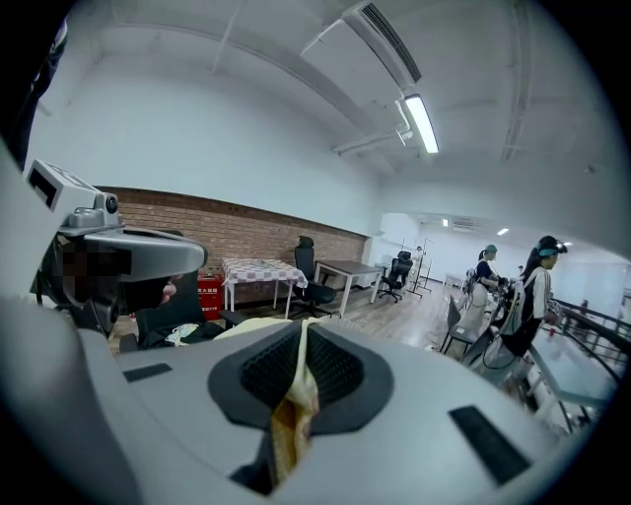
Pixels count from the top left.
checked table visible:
True
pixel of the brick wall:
(246, 237)
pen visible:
False
